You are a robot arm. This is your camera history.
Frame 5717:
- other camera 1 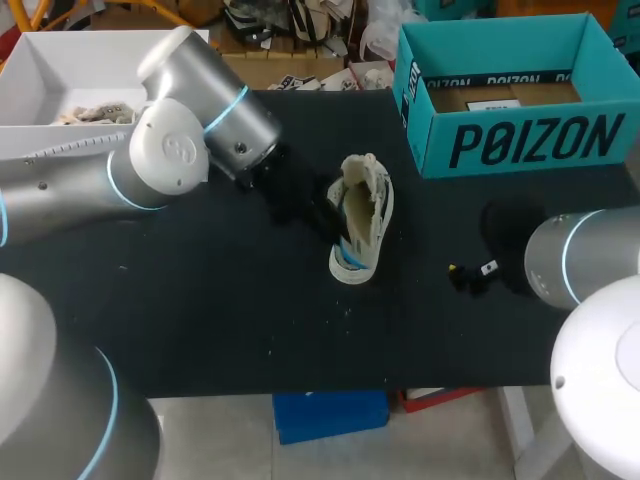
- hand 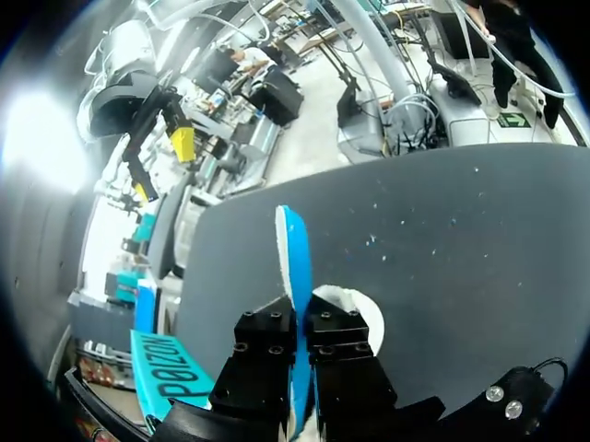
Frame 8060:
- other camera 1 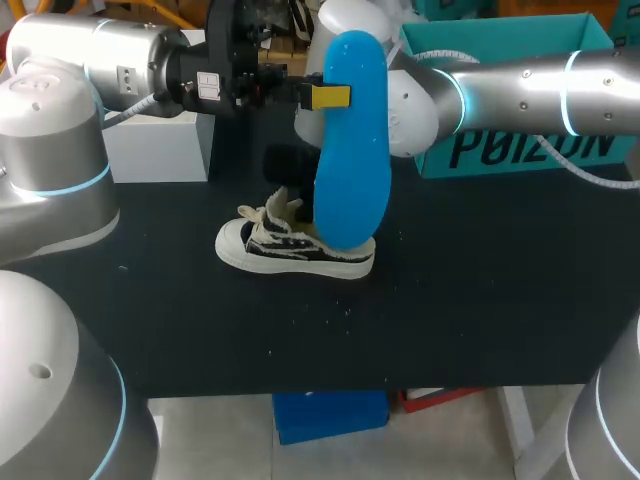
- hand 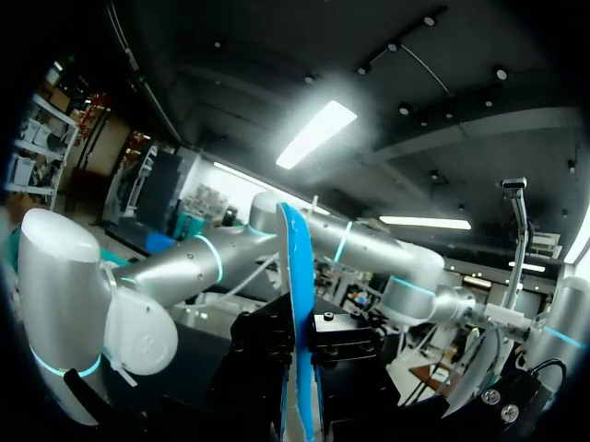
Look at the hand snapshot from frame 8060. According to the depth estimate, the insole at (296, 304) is 8.9 cm from the camera.
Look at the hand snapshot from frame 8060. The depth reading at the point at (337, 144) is 307.2 cm.
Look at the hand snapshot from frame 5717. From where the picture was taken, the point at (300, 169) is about 151.5 cm away.
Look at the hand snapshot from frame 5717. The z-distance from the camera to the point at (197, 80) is 142.3 cm.
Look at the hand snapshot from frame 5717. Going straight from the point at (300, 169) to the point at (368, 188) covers 136.4 cm.
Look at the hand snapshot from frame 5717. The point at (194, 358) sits 34.4 cm from the camera.
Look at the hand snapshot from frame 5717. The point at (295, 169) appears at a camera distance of 156.3 cm.
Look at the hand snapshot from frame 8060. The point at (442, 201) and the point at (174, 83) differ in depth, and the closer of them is the point at (174, 83).
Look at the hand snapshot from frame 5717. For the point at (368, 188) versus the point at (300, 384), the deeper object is the point at (368, 188).
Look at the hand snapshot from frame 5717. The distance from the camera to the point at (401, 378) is 11.8 cm.
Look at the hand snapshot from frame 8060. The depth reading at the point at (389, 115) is 203.4 cm.
